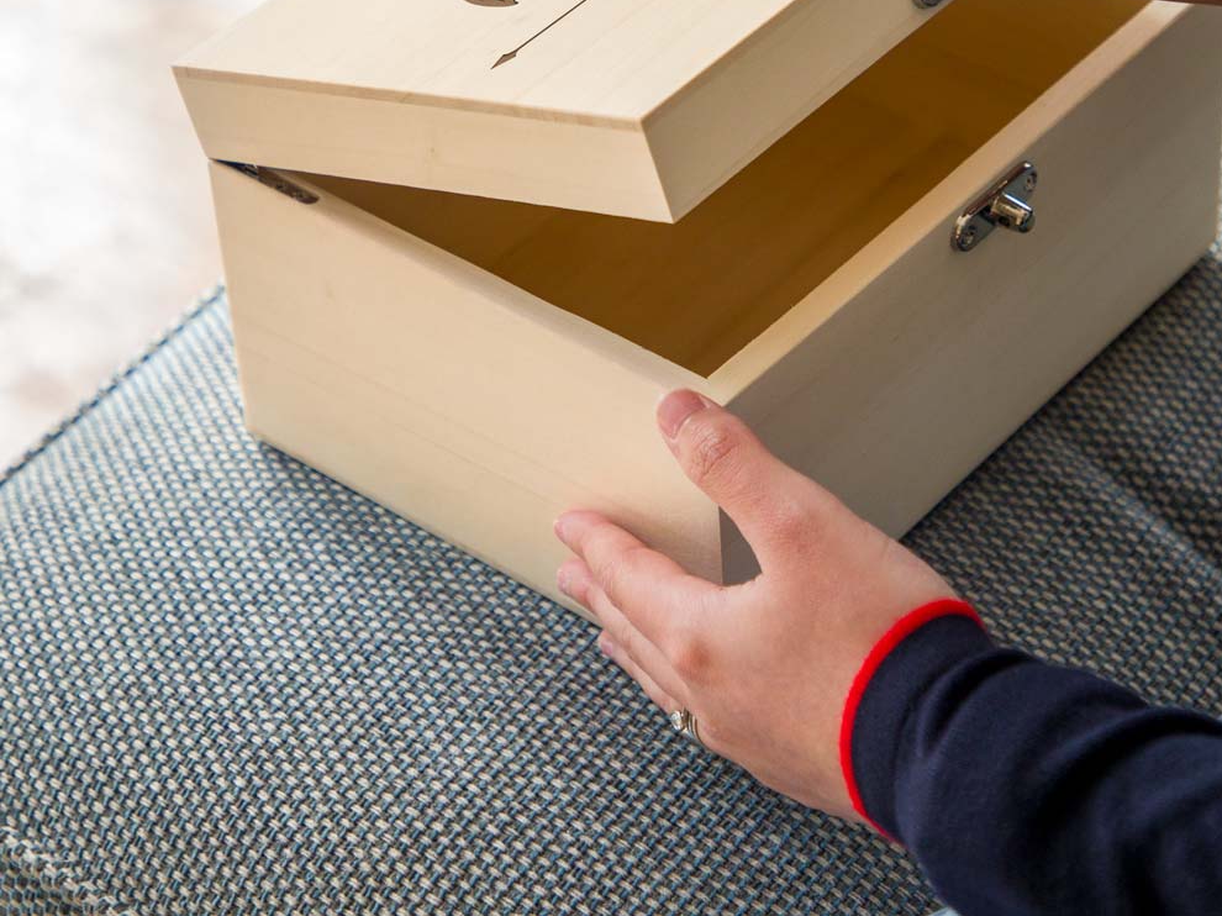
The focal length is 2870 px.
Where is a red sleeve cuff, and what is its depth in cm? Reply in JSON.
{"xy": [867, 678], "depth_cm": 80.9}
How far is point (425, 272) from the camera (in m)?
0.886
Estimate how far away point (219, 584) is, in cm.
95.1
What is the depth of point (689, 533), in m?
0.877
